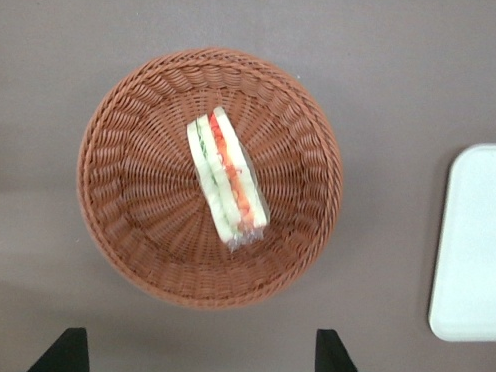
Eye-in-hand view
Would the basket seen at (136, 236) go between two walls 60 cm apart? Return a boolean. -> True
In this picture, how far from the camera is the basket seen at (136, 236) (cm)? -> 48.4 cm.
